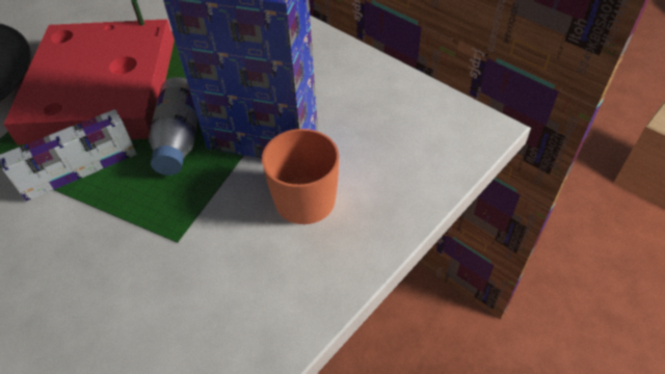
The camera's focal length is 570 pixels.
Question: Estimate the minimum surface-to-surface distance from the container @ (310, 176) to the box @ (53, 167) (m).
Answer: 0.159 m

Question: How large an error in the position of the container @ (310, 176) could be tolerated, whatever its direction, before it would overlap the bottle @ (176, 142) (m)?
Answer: 0.094 m

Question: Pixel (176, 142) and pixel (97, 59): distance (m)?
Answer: 0.181 m

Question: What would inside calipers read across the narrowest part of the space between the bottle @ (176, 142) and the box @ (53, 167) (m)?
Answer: 0.021 m

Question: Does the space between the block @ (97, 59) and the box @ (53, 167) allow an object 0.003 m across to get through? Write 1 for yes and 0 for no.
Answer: 1

